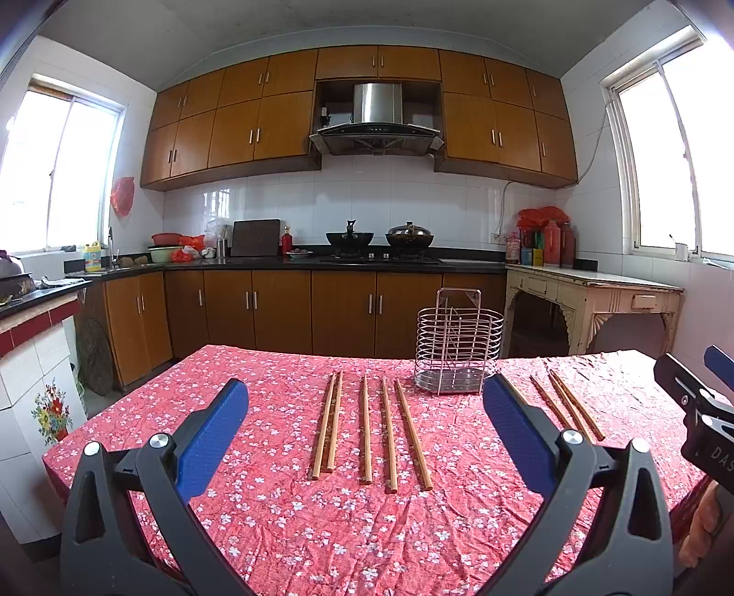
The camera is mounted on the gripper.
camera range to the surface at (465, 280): 1553 mm
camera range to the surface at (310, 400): 416 mm
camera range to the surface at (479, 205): 2005 mm
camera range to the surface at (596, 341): 797 mm
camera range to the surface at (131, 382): 1284 mm
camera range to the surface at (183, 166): 1689 mm
